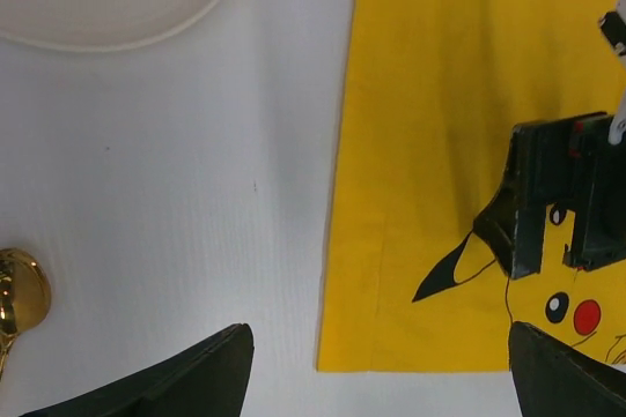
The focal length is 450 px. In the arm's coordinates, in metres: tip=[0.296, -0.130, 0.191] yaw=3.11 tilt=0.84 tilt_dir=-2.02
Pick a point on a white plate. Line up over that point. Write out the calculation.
White plate: at (63, 24)
Going straight down, the gripper lands at: (277, 278)
Offset right in the image: about -0.113 m
Offset up in the image: about 0.147 m
Image right, in the arm's axes = (cos(yaw), sin(yaw)) = (cos(3.11), sin(3.11)) = (-1.000, 0.032)
Image up, in the arm's axes = (-sin(yaw), cos(yaw)) = (-0.032, -1.000)
Move = offset right * image right + offset up * image up = -0.113 * (-1.000, 0.032) + 0.147 * (-0.032, -1.000) = (0.108, -0.151) m
New position = tip + move = (0.296, -0.130) + (0.108, -0.151) = (0.404, -0.281) m
Distance to move = sqrt(0.108^2 + (-0.151)^2) = 0.186 m
Lined up to begin with (within 0.02 m)? 0.186 >= 0.02, so no
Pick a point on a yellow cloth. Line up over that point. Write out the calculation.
Yellow cloth: at (446, 73)
Going straight down, the gripper lands at: (277, 278)
Offset right in the image: about 0.127 m
Offset up in the image: about 0.148 m
Image right, in the arm's axes = (cos(yaw), sin(yaw)) = (cos(3.11), sin(3.11)) = (-1.000, 0.032)
Image up, in the arm's axes = (-sin(yaw), cos(yaw)) = (-0.032, -1.000)
Move = offset right * image right + offset up * image up = 0.127 * (-1.000, 0.032) + 0.148 * (-0.032, -1.000) = (-0.132, -0.144) m
New position = tip + move = (0.296, -0.130) + (-0.132, -0.144) = (0.164, -0.274) m
Distance to move = sqrt((-0.132)^2 + (-0.144)^2) = 0.195 m
Lined up to begin with (within 0.02 m)? 0.195 >= 0.02, so no
